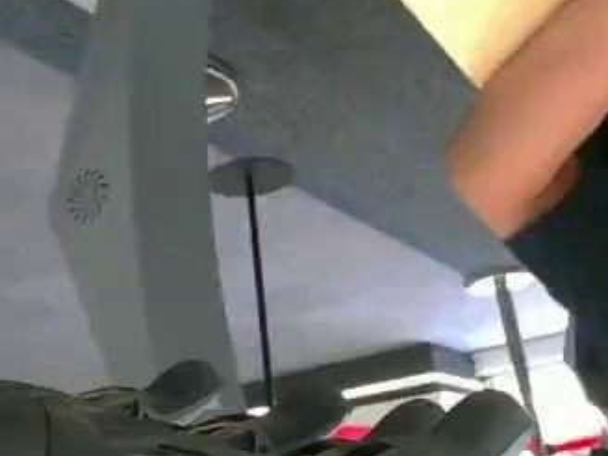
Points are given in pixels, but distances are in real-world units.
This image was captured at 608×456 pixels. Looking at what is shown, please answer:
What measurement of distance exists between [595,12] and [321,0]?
127.2cm

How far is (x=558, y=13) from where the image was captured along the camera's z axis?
1.756 feet

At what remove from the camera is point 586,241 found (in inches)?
26.48

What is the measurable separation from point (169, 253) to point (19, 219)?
5.159 ft

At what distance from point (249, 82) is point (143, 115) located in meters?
0.733

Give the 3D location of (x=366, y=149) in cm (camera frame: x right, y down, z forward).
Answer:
(18.8, -24.1, 247.0)

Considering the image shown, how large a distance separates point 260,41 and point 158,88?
548 mm

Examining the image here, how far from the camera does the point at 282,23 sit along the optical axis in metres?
1.782

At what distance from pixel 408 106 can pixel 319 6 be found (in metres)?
0.576

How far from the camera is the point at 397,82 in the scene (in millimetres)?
2093

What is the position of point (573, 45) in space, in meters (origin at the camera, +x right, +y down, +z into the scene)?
(0.175, -0.119, 0.526)

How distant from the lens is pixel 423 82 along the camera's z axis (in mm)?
2108

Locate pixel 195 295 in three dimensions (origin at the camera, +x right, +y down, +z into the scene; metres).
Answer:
(-0.175, 0.109, 1.288)

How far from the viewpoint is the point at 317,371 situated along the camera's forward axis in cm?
574.7

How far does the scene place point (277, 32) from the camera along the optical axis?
1.811 meters

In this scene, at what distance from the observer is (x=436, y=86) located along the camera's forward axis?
212.9 cm

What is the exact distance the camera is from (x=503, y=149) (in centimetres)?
59.7
